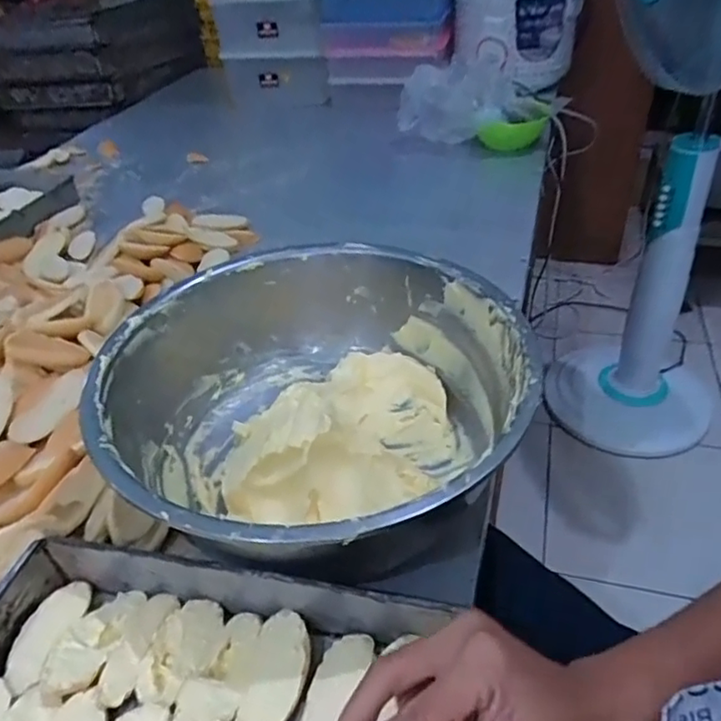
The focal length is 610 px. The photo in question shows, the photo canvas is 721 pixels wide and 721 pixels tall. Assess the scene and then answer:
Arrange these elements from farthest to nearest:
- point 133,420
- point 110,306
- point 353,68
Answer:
1. point 353,68
2. point 110,306
3. point 133,420

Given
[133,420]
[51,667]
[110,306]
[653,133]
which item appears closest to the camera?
[51,667]

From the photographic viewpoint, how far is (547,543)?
4.241ft

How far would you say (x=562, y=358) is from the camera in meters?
1.608

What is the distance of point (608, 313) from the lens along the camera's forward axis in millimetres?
1806

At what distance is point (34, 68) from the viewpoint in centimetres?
151.5

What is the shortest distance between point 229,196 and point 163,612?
93.1 cm

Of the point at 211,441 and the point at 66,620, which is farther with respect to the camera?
the point at 211,441

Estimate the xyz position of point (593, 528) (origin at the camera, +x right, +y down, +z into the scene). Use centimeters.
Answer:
(49.9, 36.0, 131.6)

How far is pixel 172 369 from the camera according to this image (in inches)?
25.20

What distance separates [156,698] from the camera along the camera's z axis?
0.437m

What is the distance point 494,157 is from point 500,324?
31.40 inches

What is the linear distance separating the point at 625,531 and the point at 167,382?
3.557ft

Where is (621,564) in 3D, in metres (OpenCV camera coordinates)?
(0.546, 0.427, 1.287)

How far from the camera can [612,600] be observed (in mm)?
1132

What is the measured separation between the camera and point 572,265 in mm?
2001

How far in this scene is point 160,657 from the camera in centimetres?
46.0

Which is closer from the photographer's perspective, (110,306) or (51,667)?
(51,667)

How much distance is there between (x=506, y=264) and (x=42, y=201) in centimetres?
95.1

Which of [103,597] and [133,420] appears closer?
[103,597]

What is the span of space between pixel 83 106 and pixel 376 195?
2.674 ft

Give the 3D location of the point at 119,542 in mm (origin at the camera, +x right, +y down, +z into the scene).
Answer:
(-206, 155, 525)

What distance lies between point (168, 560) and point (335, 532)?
0.518ft
